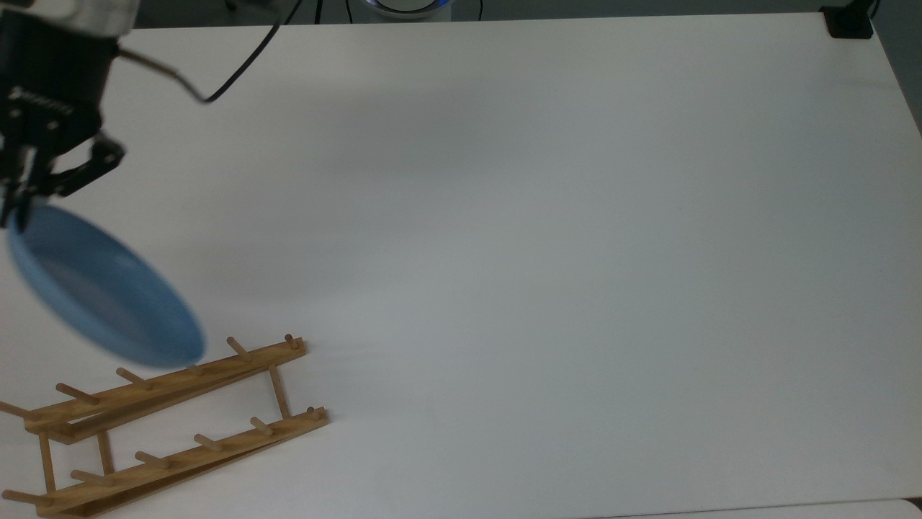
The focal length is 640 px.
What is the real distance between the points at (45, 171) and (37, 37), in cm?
11.0
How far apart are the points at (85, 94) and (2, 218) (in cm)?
13.1
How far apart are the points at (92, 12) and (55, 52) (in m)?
0.039
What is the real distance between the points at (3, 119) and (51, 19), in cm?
8.9
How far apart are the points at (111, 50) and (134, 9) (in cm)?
3.5
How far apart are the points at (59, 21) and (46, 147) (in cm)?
10.0
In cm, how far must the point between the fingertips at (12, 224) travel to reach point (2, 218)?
1.6
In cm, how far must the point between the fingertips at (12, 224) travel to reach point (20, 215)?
2.0
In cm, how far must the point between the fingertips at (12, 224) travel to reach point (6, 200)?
2.9
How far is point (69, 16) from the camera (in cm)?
43.9
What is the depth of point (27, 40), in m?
0.445
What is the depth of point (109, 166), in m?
0.518
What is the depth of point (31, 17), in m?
0.472
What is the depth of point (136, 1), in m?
0.474
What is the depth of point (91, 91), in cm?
48.3
